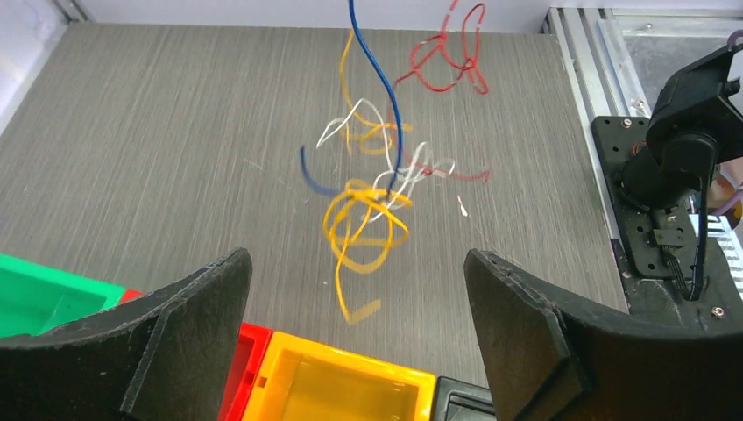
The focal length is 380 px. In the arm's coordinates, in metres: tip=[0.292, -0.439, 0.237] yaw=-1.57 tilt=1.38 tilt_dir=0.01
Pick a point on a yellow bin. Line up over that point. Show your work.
Yellow bin: at (323, 383)
Where the gripper would land: (376, 351)
Gap right in the image ≈ -0.045 m
Gap up in the image ≈ -0.027 m
Image right, in the arm's axes = (cos(yaw), sin(yaw)) = (cos(-1.57), sin(-1.57)) = (0.001, -1.000)
Image up, in the arm's axes = (-sin(yaw), cos(yaw)) = (1.000, 0.001)
Move = gap right × image right + gap up × image up = -0.045 × (0.001, -1.000) + (-0.027) × (1.000, 0.001) = (-0.027, 0.045) m
Target = tip + move = (0.292, -0.439) + (-0.027, 0.045) = (0.265, -0.394) m
Distance to move = √((-0.027)² + 0.045²) = 0.052 m
Already lined up (within 0.02 m)? 0.052 ≥ 0.02, so no
